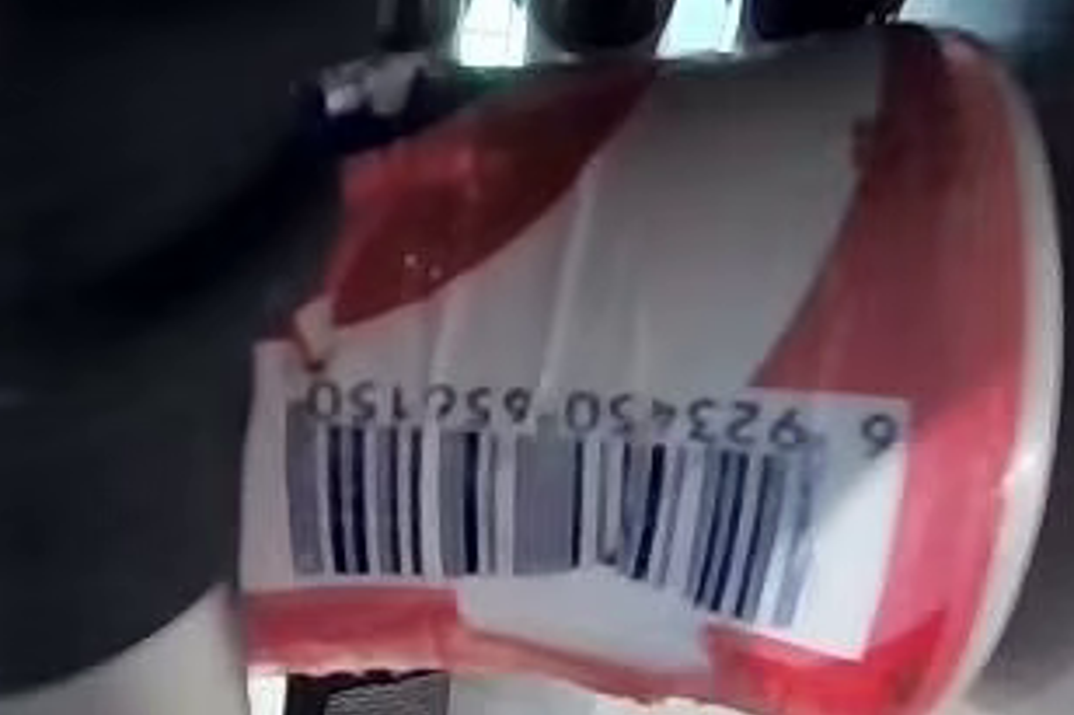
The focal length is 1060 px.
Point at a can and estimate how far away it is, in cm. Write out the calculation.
Location: (657, 402)
Edge pixels: (617, 691), (696, 65)
Span in the image = √((696 - 617)² + (691 - 65)²) = 631 px
Real span ≈ 5.8 cm
Depth = focal length · real span / span in the image = 1060 · 5.8 / 631 = 9.7 cm
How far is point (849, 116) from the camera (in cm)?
8.8
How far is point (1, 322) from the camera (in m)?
0.057
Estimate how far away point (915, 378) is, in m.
0.085
